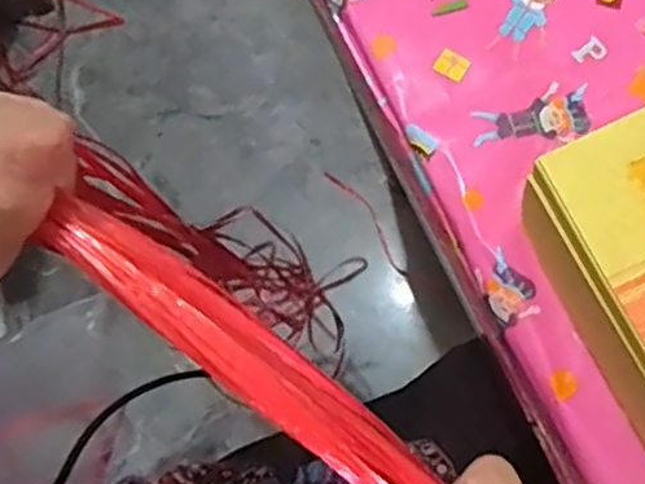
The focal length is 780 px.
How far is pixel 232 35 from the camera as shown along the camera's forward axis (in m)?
1.400

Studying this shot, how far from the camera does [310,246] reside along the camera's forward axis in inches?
51.74

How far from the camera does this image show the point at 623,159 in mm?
368

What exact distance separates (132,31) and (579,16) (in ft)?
3.708

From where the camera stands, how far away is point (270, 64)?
1370 millimetres

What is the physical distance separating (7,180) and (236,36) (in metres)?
1.192

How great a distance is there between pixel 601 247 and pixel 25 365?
618 millimetres

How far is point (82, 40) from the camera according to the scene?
1.474m

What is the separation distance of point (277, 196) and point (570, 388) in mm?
949

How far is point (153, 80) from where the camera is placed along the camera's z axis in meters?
1.422

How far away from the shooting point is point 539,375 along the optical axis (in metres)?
0.444

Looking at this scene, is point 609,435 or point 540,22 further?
point 540,22

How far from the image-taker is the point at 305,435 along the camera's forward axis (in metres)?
0.272

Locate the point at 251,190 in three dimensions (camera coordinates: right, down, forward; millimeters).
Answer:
(-115, -89, 1357)

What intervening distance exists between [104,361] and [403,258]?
51.2 centimetres

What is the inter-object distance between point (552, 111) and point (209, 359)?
311mm

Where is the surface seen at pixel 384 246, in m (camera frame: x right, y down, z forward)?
(0.102, 0.006, 1.272)

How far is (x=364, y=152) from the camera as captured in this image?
1318 mm

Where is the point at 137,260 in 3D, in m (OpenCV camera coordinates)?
(-0.061, 0.006, 0.281)
